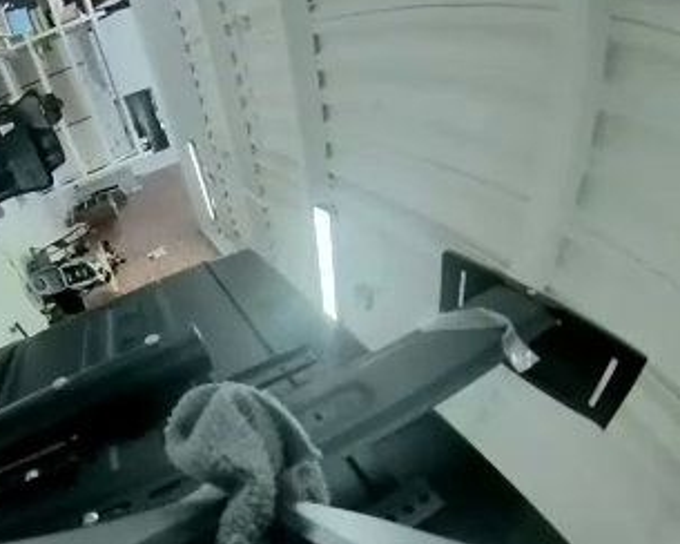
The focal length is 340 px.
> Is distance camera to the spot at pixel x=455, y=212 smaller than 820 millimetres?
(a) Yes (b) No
b
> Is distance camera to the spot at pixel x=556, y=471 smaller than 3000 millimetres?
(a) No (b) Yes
b
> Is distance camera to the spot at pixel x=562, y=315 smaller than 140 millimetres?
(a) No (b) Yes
a
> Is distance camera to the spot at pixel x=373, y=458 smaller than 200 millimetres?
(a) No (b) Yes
a
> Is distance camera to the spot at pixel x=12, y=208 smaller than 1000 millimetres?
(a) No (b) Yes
a
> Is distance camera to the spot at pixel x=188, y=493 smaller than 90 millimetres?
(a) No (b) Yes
a
